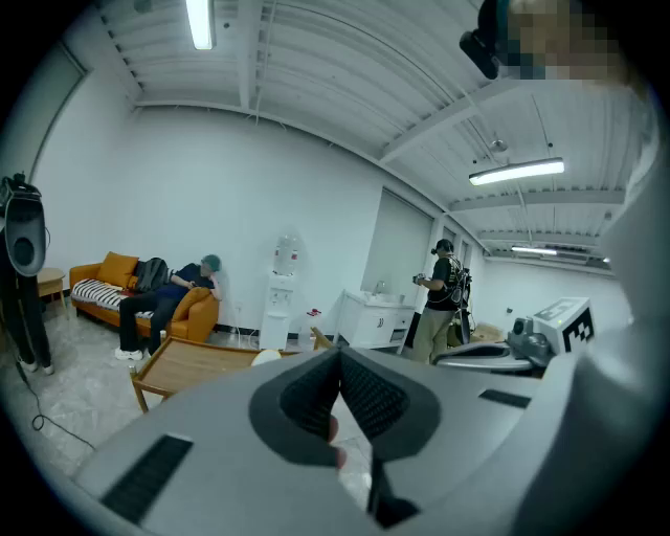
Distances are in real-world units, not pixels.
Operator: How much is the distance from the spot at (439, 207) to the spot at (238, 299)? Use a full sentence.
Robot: The spot at (439, 207) and the spot at (238, 299) sit about 12.5 ft from each other.
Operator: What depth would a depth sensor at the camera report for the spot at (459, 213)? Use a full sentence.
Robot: Seen from the camera, the spot at (459, 213) lies at a depth of 8.3 ft.
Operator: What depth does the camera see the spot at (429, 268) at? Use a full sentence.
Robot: Looking through the camera, the spot at (429, 268) is about 9.3 ft away.
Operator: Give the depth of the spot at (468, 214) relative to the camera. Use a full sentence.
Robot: From where the picture was taken, the spot at (468, 214) is about 8.8 ft away.
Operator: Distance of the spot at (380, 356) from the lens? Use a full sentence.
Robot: The camera sees the spot at (380, 356) at a depth of 0.3 ft.
